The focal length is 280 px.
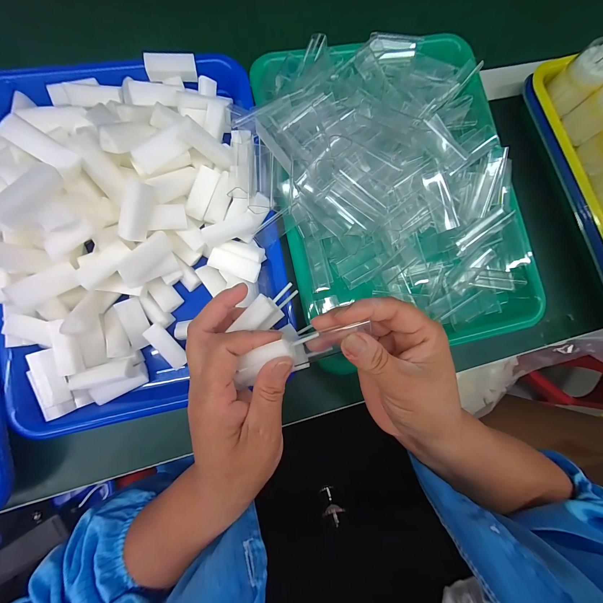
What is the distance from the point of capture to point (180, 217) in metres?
0.243

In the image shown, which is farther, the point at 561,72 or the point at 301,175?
the point at 561,72

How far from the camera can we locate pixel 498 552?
0.172 m

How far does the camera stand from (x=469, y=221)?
0.289 metres

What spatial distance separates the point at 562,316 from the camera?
1.079 feet

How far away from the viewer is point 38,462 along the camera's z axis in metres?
0.258

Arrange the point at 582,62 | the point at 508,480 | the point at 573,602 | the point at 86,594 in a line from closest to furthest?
the point at 573,602 → the point at 86,594 → the point at 508,480 → the point at 582,62

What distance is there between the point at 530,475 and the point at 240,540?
244 mm

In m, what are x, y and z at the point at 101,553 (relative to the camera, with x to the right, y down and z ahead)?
(-0.150, 0.189, 0.213)

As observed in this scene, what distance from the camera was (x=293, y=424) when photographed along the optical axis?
0.274 m

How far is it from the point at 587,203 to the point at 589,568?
31.7 cm

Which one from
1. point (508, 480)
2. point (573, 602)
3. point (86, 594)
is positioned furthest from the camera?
point (508, 480)

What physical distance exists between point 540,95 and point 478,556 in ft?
1.416

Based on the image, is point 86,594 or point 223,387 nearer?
point 223,387

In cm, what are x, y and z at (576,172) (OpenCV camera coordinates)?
(29.3, -13.8, 30.3)

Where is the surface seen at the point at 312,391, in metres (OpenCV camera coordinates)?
(0.011, 0.090, 0.284)

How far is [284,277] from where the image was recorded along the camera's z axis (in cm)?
27.2

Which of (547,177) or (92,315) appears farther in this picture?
(547,177)

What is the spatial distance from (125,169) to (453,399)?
0.311 metres

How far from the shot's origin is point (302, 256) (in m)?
0.277

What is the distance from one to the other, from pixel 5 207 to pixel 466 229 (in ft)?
1.221

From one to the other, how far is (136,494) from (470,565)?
26.5 cm

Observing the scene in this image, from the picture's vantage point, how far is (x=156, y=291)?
26.5 cm
